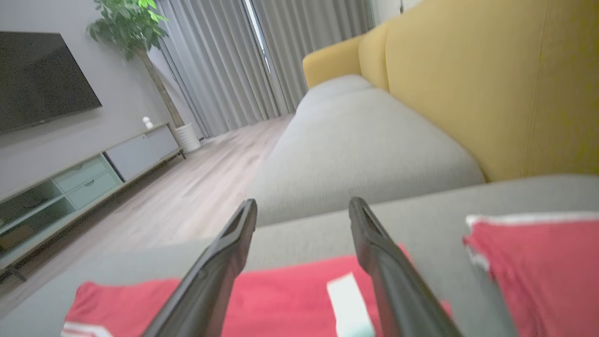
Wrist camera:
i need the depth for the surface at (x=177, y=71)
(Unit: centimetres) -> 344.7
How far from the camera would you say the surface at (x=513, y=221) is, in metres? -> 0.208
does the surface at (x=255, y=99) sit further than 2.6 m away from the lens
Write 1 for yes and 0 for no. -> 1
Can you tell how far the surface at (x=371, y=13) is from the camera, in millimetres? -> 2823
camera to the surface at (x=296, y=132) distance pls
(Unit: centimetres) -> 90.6
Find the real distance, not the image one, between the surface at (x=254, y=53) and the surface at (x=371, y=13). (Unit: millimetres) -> 1613
